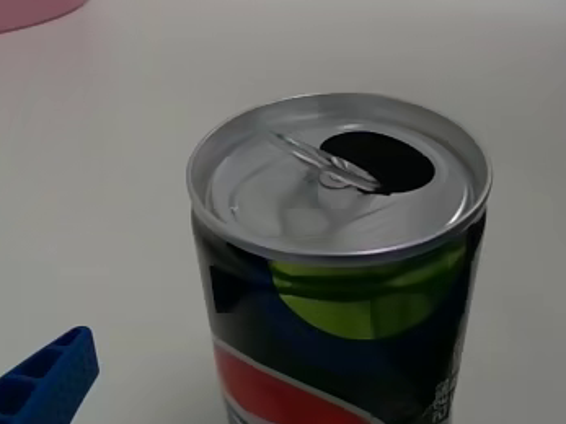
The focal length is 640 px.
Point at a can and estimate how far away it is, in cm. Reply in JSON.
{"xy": [336, 274], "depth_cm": 9.4}
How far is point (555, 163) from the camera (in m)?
0.304
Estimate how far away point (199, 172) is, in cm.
11.0
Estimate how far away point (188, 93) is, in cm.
37.5
